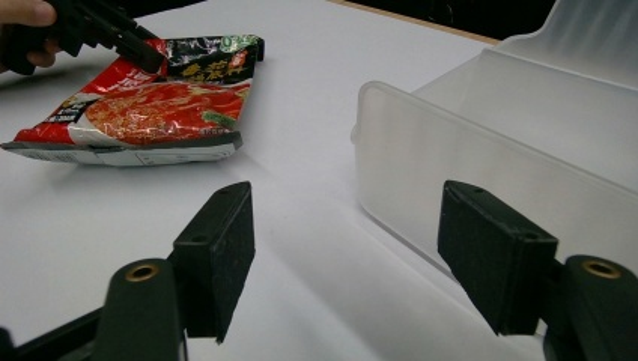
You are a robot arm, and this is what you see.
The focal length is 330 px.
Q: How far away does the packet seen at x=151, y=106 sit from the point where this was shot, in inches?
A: Around 9.0 in
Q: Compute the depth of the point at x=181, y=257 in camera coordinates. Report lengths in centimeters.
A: Around 6.7 cm
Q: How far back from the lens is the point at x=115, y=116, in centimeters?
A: Around 21.8 cm
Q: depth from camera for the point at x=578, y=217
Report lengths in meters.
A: Around 0.101 m
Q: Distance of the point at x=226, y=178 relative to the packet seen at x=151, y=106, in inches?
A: Around 2.9 in
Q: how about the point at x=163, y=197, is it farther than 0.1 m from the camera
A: Yes
